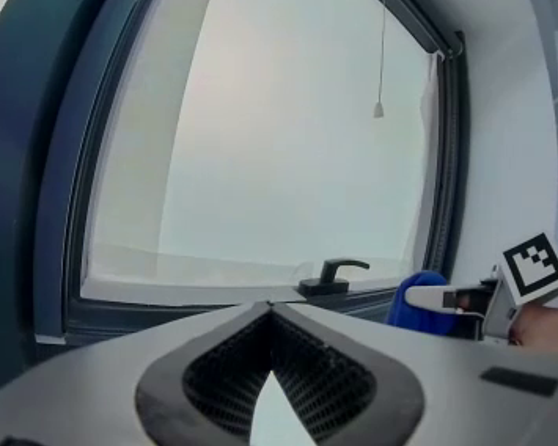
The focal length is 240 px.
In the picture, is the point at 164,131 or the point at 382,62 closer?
the point at 164,131

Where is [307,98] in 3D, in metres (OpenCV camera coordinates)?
(0.051, -0.216, 0.374)

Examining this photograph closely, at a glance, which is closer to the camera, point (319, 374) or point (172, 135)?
point (319, 374)

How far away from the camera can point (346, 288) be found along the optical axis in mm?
453

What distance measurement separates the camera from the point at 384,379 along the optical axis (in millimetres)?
57

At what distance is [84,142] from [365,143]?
48.0 centimetres

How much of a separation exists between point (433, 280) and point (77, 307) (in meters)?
0.422

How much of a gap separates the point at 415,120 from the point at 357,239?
38.4cm

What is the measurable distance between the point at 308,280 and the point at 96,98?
1.326 feet

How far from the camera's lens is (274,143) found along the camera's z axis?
35.8 centimetres

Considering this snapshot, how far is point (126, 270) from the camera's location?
279mm

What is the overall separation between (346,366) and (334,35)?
526 mm

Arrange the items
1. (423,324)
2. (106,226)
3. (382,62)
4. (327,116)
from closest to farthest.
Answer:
(106,226)
(423,324)
(327,116)
(382,62)

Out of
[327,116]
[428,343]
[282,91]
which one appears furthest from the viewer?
[327,116]

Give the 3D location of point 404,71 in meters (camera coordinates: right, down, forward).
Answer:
(0.346, -0.395, 0.516)

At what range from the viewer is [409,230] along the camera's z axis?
622 millimetres

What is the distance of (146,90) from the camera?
246 mm

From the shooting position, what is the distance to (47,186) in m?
0.155

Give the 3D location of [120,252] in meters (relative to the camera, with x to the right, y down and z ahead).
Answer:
(-0.201, 0.043, 0.271)

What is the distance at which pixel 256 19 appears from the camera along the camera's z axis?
297 mm

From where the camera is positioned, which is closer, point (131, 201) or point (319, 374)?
point (319, 374)

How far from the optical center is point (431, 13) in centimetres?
42.8

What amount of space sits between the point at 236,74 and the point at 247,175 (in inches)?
6.07
